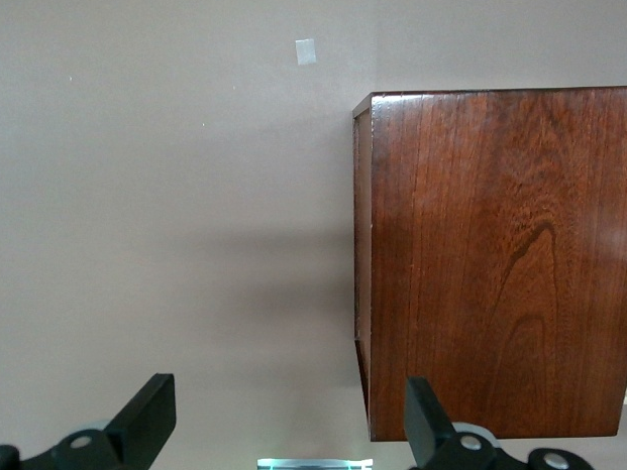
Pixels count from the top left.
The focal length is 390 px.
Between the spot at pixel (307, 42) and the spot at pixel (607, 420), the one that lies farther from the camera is the spot at pixel (307, 42).
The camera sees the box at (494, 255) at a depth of 34.3 cm.
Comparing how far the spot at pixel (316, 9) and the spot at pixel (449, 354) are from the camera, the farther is the spot at pixel (316, 9).
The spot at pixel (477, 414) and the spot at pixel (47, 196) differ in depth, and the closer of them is the spot at pixel (477, 414).
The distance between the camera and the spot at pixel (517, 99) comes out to 31.1 cm.
